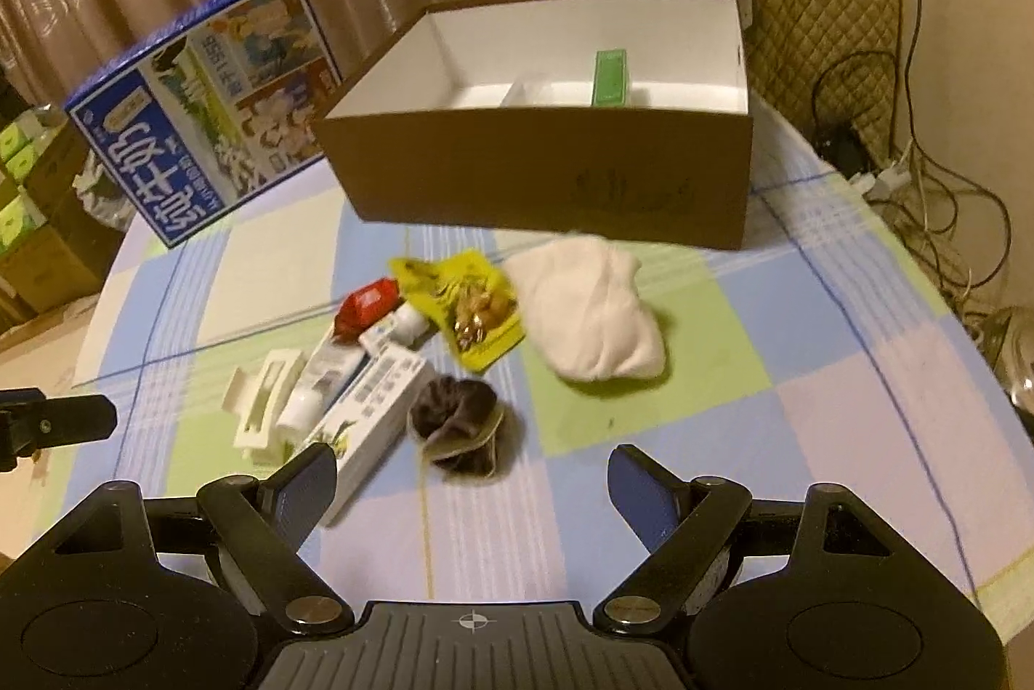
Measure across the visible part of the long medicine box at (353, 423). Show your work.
True size ≈ 4.5 cm
Opposite edges: (332, 407), (386, 449)
Size in the image = sqrt((386 - 332)^2 + (449 - 407)^2) = 68 px
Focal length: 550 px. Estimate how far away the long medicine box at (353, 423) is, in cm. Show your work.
Depth = focal length * true size / size in the image = 550 * 4.5 / 68 = 36.4 cm
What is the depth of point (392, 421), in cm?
34.1
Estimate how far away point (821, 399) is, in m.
0.28
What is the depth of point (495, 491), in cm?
30.8
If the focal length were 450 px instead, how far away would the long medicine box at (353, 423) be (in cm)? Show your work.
Depth = focal length * true size / size in the image = 450 * 4.5 / 68 = 29.8 cm
